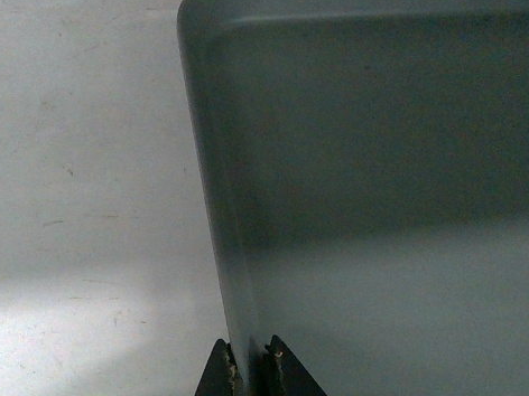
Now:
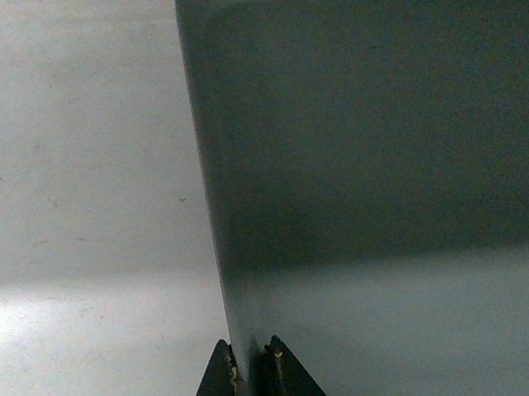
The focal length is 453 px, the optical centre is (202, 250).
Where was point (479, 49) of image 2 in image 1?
out of view
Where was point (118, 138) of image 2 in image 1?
[150, 88]
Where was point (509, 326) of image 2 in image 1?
out of view
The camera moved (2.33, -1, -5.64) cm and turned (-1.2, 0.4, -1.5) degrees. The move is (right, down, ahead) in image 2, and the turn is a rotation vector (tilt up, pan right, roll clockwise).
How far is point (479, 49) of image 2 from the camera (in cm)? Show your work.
Same point in image 1: out of view, so can't triangulate
Estimated depth ~ 17.0 cm
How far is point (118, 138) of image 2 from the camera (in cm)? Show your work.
Same point in image 1: (150, 88)
Lens distortion: small
Corrected for the turn = (150, 88) rotated by (1.2, -0.4, 1.5) degrees = (151, 76)
Parallax in y = 76 - 138 = -62 px
Pixels from centre = 76 - 250 = -174 px
Depth = (focal length * move down - pixels from centre * move ahead) / parallax = (453 * (-1) - (-174) * (-5.64)) / (-62) = (-453 - 981.36) / (-62) = -1434.36 / (-62) = 23.1 cm
